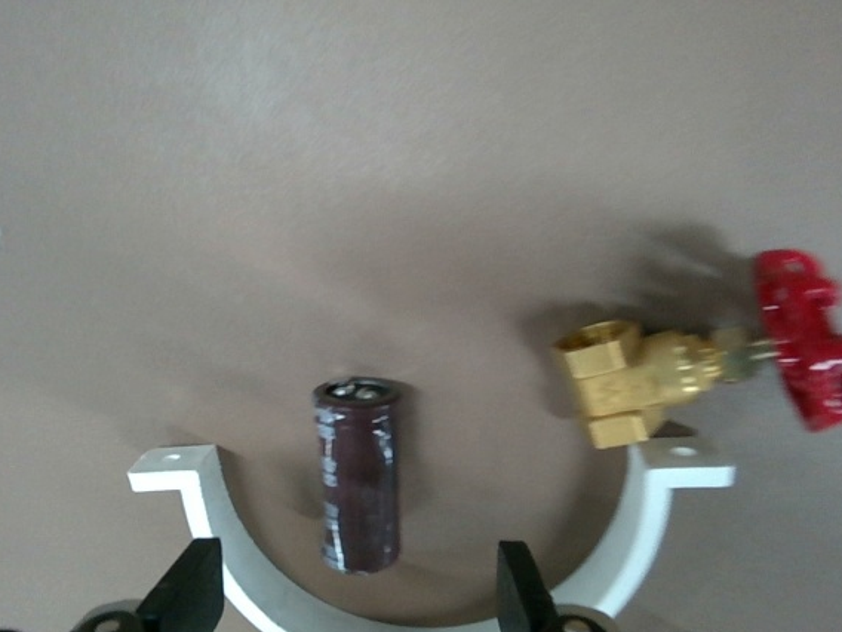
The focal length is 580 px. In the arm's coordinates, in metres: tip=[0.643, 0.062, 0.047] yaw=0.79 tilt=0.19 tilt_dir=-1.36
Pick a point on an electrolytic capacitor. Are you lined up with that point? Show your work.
Electrolytic capacitor: at (356, 474)
Spot straight below the gripper: (372, 529)
Gap right in the picture ≈ -0.004 m
Gap up in the picture ≈ 0.021 m
Picture right, in the arm's axes = (cos(yaw), sin(yaw)) = (cos(0.79), sin(0.79)) = (0.704, 0.710)
Picture up, in the arm's axes = (-sin(yaw), cos(yaw)) = (-0.710, 0.704)
Move = gap right × picture right + gap up × picture up = -0.004 × (0.704, 0.710) + 0.021 × (-0.710, 0.704) = (-0.018, 0.012) m
New position = tip + move = (0.643, 0.062) + (-0.018, 0.012) = (0.625, 0.074) m
Distance to move = √((-0.018)² + 0.012²) = 0.022 m
Lined up (within 0.02 m)? 0.022 ≥ 0.02, so no
